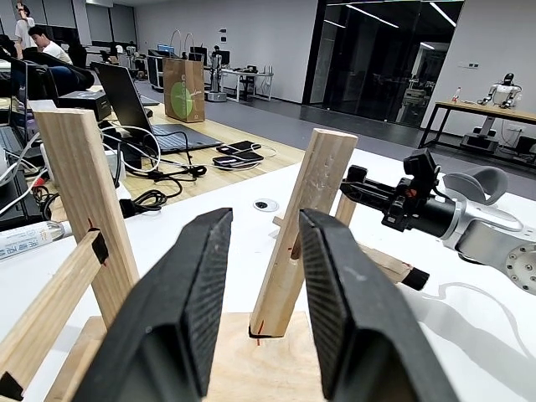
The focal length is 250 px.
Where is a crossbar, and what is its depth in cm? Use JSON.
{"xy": [50, 312], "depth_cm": 15.3}
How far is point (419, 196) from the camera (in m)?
0.31
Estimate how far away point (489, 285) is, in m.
0.41
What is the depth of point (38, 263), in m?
0.36
